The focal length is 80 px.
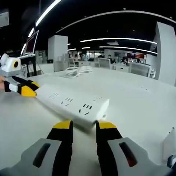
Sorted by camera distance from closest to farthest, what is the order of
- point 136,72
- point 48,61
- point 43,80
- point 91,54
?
1. point 43,80
2. point 136,72
3. point 48,61
4. point 91,54

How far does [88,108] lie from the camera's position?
0.142 meters

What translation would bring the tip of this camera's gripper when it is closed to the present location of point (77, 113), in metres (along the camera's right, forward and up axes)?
(-0.024, 0.005, 0.009)

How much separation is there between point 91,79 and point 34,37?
0.669 metres

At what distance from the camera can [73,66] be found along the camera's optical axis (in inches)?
127.99

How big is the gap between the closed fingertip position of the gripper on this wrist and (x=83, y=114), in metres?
0.015

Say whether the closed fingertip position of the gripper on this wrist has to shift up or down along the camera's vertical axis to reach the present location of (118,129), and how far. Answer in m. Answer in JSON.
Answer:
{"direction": "down", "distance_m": 0.022}

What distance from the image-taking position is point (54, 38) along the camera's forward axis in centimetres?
360.8

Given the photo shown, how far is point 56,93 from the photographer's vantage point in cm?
19.4

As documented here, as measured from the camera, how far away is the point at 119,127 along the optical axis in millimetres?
127

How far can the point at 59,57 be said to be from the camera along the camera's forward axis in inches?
161.67

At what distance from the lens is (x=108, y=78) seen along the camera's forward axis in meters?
0.472

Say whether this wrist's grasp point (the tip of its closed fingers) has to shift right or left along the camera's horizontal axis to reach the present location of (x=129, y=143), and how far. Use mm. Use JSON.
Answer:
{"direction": "right", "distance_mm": 33}

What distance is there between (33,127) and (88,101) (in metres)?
0.124

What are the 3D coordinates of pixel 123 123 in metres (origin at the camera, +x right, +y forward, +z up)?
(0.074, 0.135, -0.073)

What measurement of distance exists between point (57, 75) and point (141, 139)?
557 mm

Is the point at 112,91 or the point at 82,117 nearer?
the point at 82,117

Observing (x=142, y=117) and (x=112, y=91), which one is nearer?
(x=142, y=117)

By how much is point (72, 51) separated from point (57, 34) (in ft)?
5.734

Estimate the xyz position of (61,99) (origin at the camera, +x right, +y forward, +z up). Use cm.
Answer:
(-6.1, 17.3, -2.7)

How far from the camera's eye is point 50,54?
402.4 centimetres

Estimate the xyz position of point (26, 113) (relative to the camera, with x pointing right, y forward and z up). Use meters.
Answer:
(-0.145, 0.136, -0.062)

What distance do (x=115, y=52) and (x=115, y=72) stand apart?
4.744m

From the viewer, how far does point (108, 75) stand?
56.4 centimetres

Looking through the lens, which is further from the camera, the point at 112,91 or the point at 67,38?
the point at 67,38

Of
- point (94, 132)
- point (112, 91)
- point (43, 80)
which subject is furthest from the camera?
point (43, 80)

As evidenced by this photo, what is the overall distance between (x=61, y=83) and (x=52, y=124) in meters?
0.265
